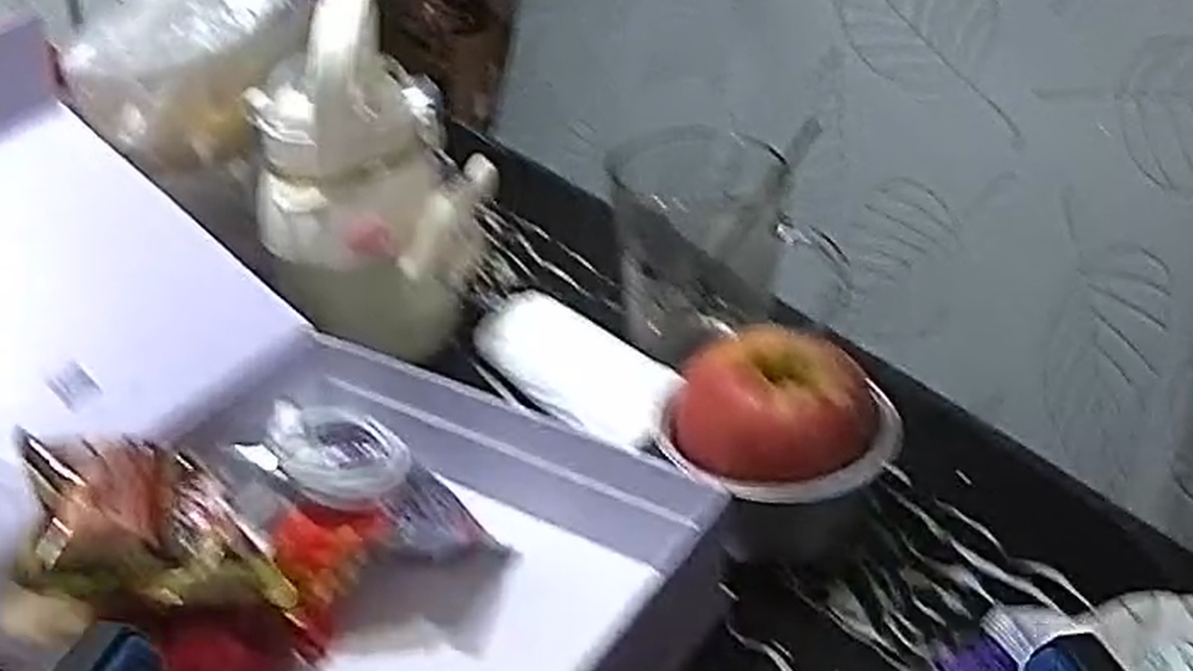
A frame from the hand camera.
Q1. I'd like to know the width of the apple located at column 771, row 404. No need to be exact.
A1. 80 mm

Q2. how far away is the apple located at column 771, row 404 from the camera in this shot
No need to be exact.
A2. 385 mm

